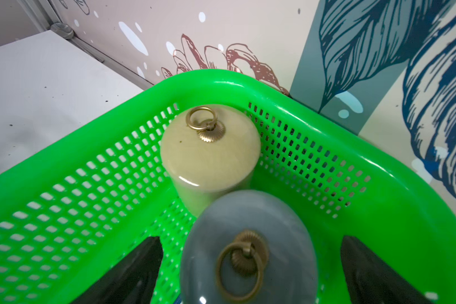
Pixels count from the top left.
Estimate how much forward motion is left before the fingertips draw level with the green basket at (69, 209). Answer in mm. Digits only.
44

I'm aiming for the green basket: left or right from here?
left

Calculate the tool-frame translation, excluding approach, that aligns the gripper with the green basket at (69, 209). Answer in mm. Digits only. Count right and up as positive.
[-140, -23]

